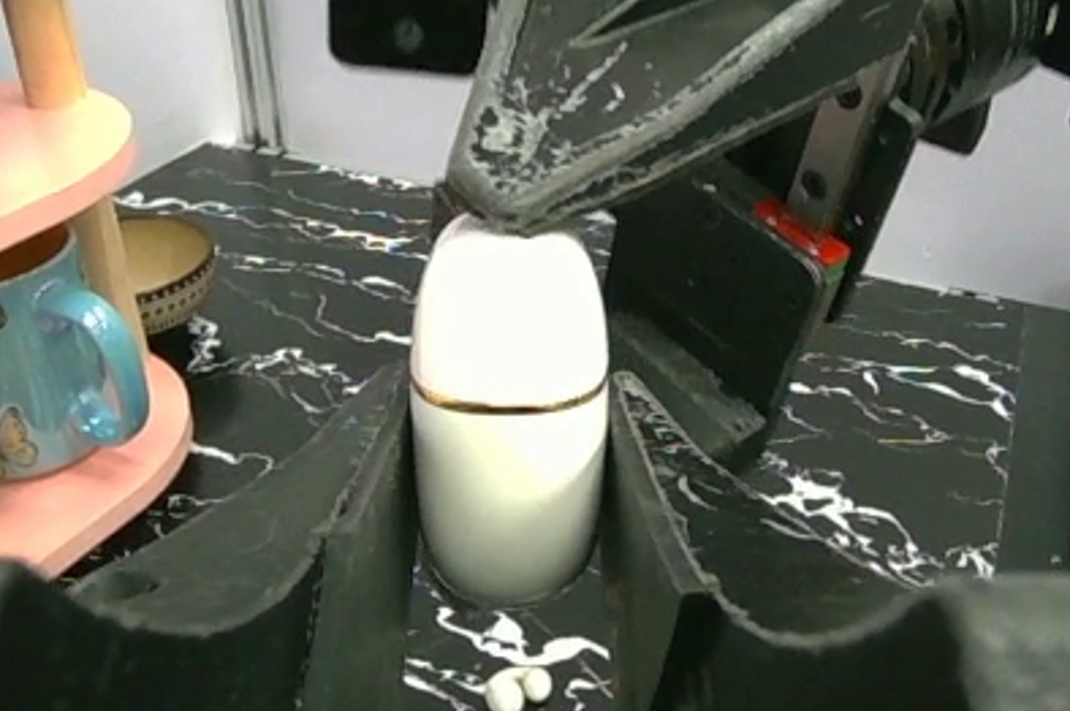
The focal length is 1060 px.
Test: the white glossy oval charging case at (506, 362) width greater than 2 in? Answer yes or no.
no
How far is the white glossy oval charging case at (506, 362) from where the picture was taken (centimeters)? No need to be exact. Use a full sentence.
The distance between the lens and the white glossy oval charging case at (506, 362) is 12 cm.
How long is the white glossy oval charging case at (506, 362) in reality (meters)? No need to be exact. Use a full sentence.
Based on the photo, the length of the white glossy oval charging case at (506, 362) is estimated at 0.04 m.
